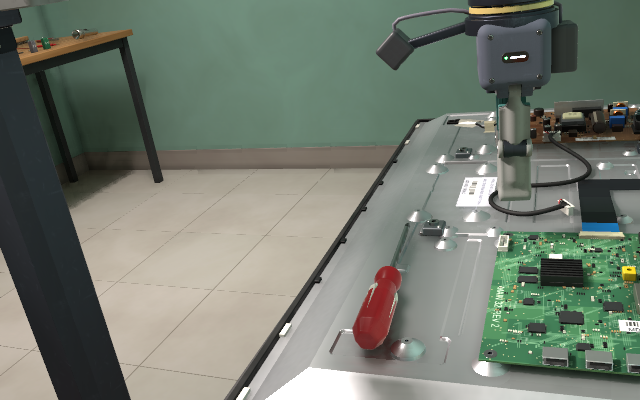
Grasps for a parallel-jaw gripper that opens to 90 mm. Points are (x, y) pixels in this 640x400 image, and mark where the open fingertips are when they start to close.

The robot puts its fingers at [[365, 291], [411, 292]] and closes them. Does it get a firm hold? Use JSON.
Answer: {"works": true}

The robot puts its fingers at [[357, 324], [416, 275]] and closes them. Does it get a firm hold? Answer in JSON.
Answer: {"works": false, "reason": "finger_hits_object"}

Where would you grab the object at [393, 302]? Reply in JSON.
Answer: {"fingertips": [[355, 312], [410, 316]]}

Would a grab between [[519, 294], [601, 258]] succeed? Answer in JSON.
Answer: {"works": true}

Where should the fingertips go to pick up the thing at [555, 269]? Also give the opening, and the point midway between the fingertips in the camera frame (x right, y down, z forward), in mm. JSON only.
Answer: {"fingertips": [[525, 273], [599, 276]], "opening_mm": 53, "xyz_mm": [186, 58, 472]}

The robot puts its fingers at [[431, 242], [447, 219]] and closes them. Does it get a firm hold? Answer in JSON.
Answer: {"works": true}

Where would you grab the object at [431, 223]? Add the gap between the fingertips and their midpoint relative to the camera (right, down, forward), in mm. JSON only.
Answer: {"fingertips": [[423, 245], [451, 217]], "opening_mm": 64, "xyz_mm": [114, 30, 592]}

